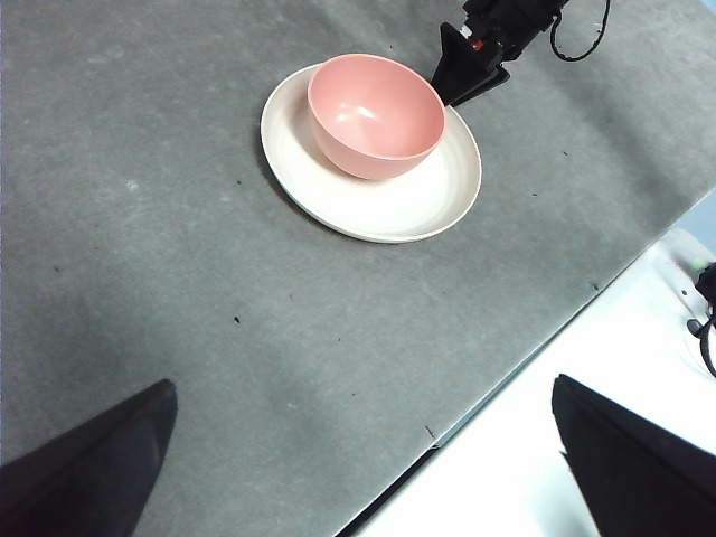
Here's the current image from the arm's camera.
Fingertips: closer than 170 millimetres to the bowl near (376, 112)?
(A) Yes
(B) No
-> (B) No
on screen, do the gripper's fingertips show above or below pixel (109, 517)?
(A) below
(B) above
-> (B) above
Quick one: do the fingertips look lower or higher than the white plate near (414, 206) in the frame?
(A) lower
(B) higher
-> (A) lower
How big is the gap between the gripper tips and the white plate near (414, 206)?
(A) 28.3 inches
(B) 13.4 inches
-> (B) 13.4 inches
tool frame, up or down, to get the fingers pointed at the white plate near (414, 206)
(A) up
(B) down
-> (B) down
